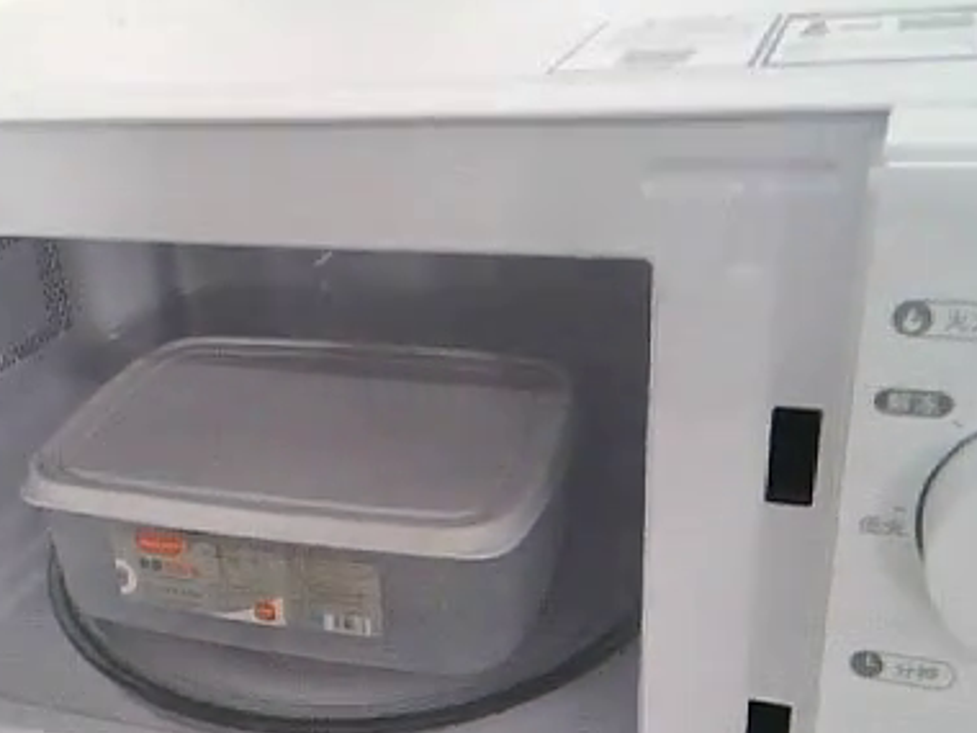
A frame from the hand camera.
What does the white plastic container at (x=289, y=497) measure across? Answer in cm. I'd put it at 18.3 cm.
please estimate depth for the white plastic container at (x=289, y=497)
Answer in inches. About 16.0 in from the camera.
